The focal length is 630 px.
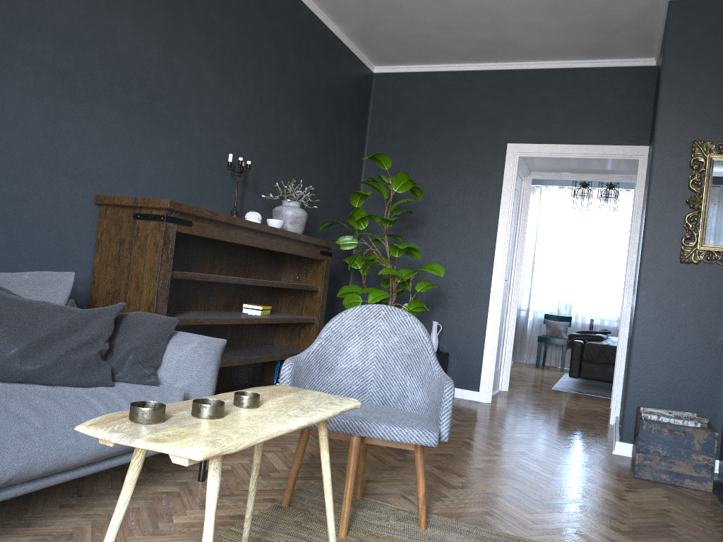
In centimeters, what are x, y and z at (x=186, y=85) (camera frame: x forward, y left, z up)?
(358, 100, 112)

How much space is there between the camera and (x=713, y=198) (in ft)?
12.7

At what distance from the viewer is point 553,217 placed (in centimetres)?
971

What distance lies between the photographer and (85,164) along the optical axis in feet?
9.76

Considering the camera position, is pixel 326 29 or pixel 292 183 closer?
pixel 292 183

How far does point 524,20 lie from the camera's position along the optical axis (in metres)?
4.69

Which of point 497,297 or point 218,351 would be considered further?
point 497,297

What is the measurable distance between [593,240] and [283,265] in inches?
248

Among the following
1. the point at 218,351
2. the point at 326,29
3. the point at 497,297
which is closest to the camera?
the point at 218,351

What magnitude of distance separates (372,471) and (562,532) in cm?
91

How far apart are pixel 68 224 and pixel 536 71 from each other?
4.16 metres

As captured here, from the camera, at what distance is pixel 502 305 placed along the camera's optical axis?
18.0 feet

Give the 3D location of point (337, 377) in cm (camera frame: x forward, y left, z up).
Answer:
(254, 10, -39)

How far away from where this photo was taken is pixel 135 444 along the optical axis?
3.84ft

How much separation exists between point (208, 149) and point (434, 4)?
2.06 m

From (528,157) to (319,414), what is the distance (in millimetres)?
4434

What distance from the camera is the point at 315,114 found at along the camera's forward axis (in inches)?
199

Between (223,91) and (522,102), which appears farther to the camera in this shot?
(522,102)

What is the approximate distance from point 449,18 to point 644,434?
3.28 meters

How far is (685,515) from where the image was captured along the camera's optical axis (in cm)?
288

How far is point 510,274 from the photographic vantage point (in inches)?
245

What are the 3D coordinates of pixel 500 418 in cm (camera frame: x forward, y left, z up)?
(479, -106, -105)

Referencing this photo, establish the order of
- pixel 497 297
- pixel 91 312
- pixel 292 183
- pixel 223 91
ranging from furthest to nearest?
pixel 497 297, pixel 292 183, pixel 223 91, pixel 91 312
